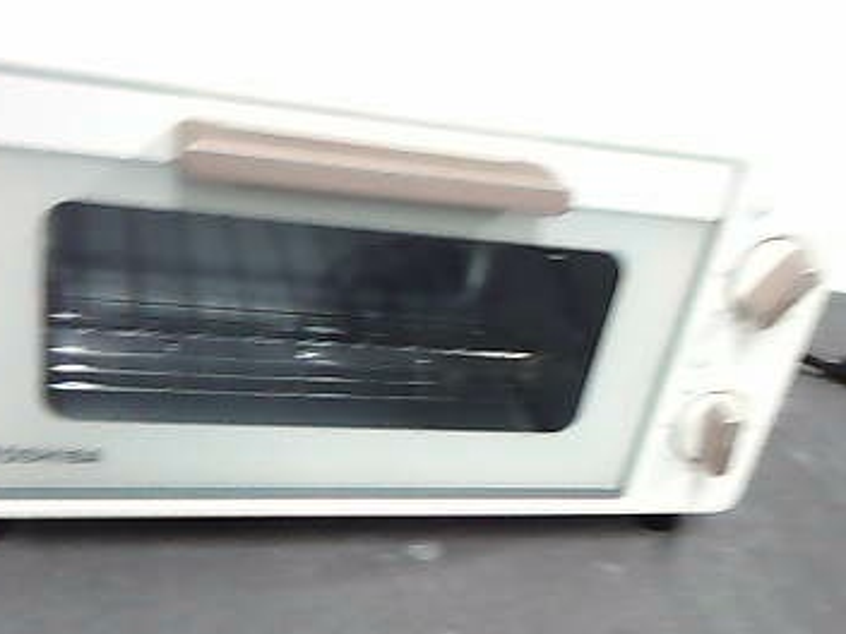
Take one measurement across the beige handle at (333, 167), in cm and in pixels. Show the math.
Real size: about 13.1 cm
Edges: (181, 149), (568, 196)
Size in pixels = sqrt((568 - 181)^2 + (196 - 149)^2) = 390 px
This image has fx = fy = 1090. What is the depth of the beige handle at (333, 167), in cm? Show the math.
Depth = focal length * real size / size in pixels = 1090 * 13.1 / 390 = 36.6 cm
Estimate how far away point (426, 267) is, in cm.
42.5
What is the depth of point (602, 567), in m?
0.529
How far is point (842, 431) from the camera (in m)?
0.711
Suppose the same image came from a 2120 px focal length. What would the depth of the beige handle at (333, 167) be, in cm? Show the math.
Depth = focal length * real size / size in pixels = 2120 * 13.1 / 390 = 71.2 cm
